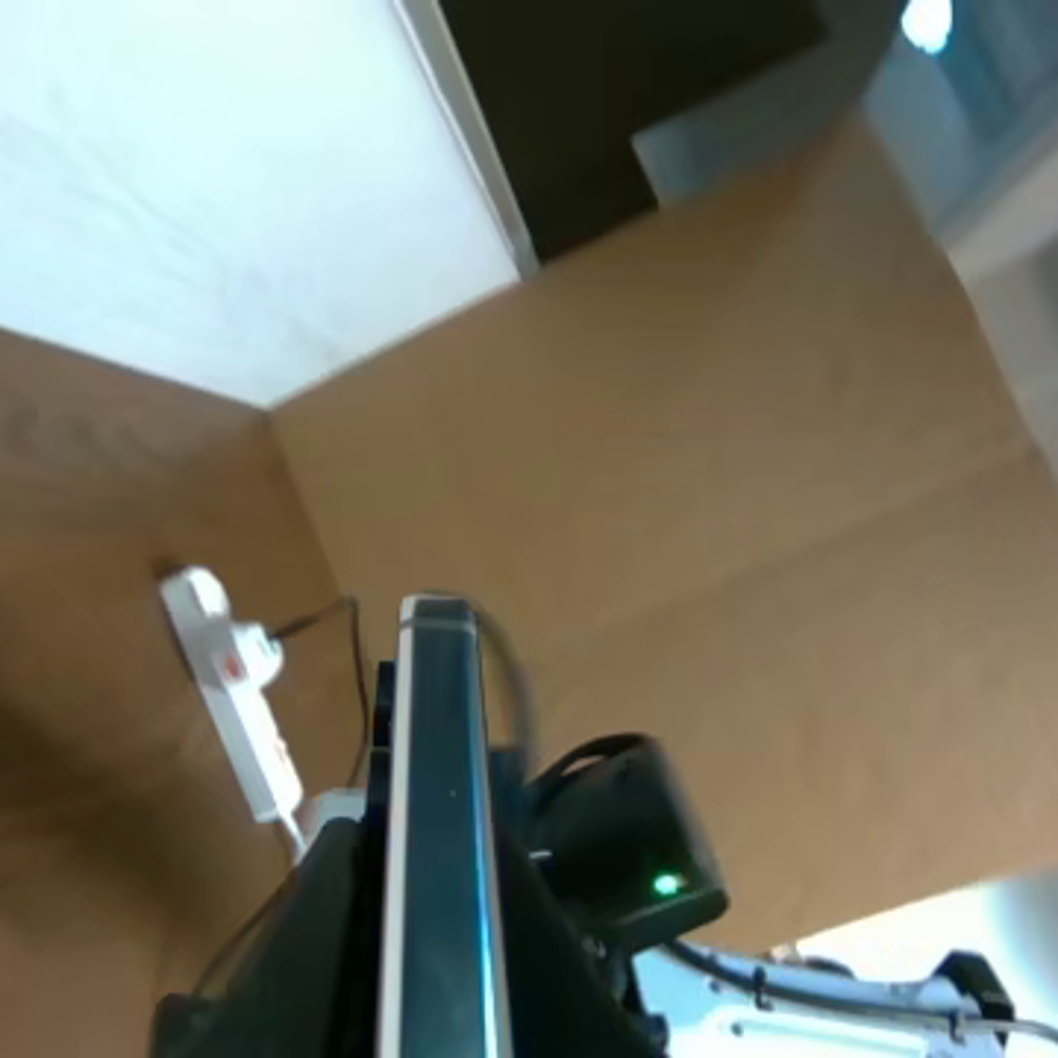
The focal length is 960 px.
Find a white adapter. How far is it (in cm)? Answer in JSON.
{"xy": [233, 656], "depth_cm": 72.5}
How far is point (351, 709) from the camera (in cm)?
104.9
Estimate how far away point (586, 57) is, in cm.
88.9
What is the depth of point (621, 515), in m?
1.084
